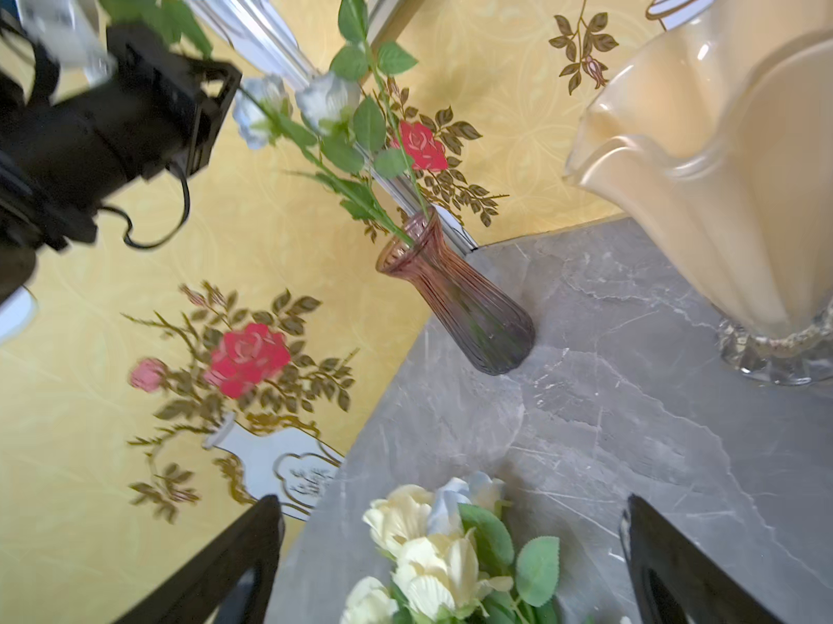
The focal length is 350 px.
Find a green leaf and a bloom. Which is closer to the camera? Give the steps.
Green leaf: at (538, 562), depth ~ 27.3 cm
Bloom: at (250, 356), depth ~ 60.6 cm
Compare the depths: 27.3 < 60.6
Closer: green leaf
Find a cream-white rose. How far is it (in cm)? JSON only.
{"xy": [444, 586], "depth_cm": 25.5}
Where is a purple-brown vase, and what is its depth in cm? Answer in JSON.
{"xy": [486, 321], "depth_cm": 44.1}
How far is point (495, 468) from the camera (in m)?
0.39
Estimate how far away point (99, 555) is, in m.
0.49
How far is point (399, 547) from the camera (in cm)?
31.7
